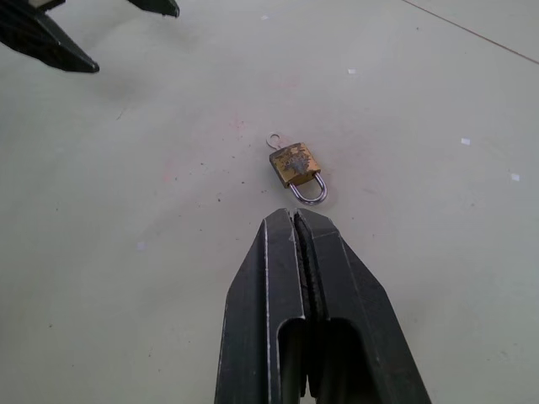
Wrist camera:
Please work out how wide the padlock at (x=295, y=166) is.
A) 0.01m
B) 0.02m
B)

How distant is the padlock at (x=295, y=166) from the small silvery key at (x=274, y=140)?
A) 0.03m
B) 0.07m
A)

